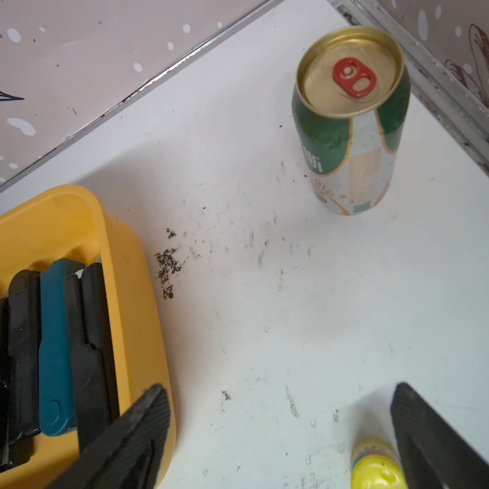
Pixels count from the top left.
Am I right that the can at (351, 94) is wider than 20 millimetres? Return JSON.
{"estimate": true}
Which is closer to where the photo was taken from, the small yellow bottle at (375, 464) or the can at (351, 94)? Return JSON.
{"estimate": "can"}
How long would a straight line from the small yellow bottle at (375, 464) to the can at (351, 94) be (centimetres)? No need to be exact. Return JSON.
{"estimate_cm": 19}
